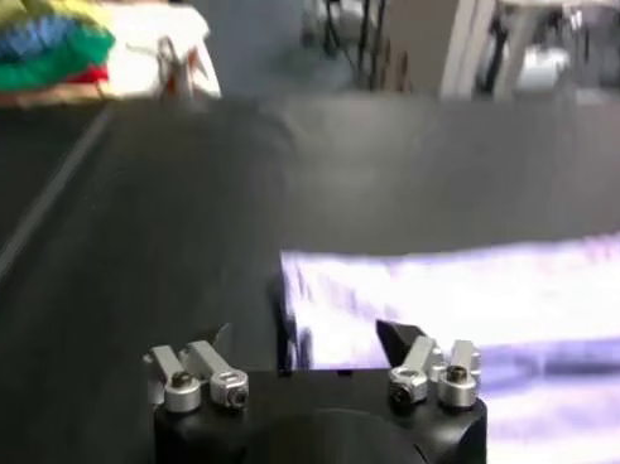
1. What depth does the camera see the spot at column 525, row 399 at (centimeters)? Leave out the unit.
26.5
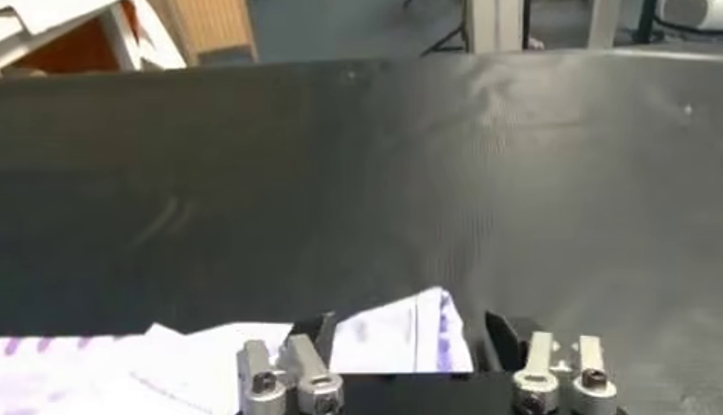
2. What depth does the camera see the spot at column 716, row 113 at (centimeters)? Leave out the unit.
35.2
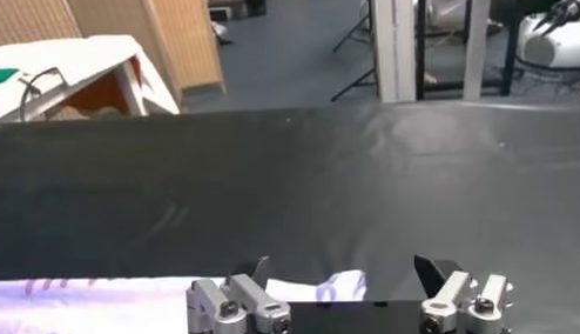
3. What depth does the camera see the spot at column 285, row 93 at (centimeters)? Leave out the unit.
270.2
